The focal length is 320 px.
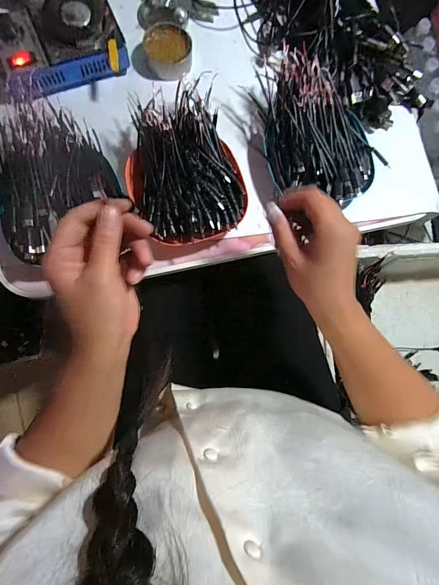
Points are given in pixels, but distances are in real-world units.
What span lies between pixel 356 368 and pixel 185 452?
181 mm

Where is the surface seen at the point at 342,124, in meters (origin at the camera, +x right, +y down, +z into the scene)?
(0.155, -0.212, 0.407)

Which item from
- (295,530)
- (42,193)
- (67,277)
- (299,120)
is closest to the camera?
(295,530)

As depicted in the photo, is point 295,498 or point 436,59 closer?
point 295,498

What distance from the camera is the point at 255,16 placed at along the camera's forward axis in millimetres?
473

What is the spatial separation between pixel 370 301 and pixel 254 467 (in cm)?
63.3

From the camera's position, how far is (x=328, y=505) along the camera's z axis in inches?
8.82

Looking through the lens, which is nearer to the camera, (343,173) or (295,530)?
(295,530)

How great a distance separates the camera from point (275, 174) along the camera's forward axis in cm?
40.9

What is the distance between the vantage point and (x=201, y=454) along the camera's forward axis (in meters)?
0.257

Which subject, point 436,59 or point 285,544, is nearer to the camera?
point 285,544

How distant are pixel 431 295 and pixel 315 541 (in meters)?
0.733

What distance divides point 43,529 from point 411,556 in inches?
9.04

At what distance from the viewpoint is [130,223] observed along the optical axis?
27.0cm

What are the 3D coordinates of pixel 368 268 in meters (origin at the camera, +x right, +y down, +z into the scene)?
(0.307, -0.050, 0.666)

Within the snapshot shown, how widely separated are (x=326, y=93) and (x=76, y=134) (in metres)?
0.306

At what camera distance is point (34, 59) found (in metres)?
0.391

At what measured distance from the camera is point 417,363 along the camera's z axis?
0.744 metres

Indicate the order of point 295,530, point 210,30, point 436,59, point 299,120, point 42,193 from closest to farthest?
point 295,530, point 42,193, point 299,120, point 210,30, point 436,59

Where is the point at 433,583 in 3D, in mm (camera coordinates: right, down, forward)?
(117, 160, 177)

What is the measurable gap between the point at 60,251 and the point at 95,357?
9.0cm

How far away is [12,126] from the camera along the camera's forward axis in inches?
13.86

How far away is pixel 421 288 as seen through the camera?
0.769 meters
